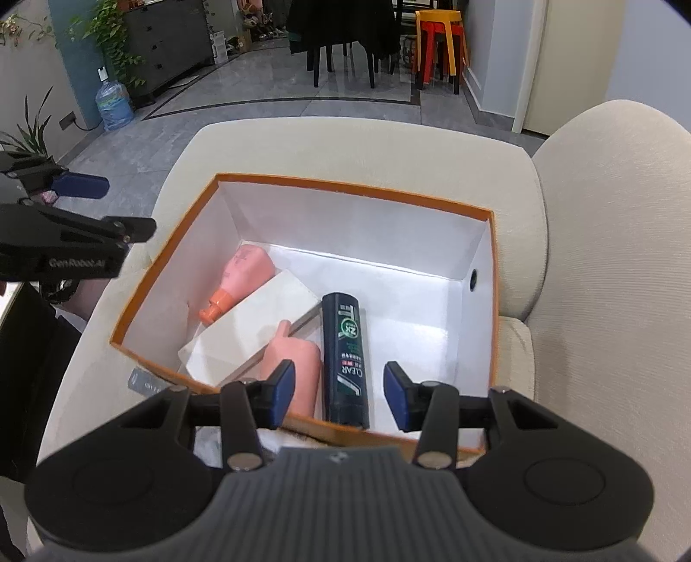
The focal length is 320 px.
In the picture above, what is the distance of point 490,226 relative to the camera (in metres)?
0.268

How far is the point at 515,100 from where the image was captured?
1.294 meters

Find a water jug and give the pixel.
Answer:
(112,103)

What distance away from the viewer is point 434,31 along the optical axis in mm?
1426

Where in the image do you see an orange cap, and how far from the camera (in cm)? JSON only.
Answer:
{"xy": [222, 300], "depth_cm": 32.0}

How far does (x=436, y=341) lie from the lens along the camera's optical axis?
317mm

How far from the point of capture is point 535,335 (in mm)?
353

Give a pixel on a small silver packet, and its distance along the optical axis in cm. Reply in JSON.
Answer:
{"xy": [143, 382], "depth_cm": 25.7}

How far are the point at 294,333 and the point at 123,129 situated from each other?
2763 millimetres

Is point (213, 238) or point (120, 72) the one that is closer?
point (213, 238)

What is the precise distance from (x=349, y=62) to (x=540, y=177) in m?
2.674

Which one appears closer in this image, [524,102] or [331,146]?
[331,146]

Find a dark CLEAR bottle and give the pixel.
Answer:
(345, 346)

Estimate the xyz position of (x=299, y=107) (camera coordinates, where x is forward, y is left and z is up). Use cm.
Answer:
(165.5, 25.7, 110.4)

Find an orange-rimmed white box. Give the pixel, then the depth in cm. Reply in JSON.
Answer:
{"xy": [345, 189], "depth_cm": 29.5}

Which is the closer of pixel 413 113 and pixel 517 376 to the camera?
pixel 517 376

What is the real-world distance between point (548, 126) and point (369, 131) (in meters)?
1.593

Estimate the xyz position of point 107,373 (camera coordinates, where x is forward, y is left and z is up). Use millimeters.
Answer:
(325, 306, -103)

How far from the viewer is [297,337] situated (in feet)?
1.038

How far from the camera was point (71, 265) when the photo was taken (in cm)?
12.1

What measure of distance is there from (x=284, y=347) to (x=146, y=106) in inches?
123.96

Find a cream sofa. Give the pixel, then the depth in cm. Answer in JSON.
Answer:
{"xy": [345, 143], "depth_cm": 42.8}

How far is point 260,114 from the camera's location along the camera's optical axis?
5.366ft
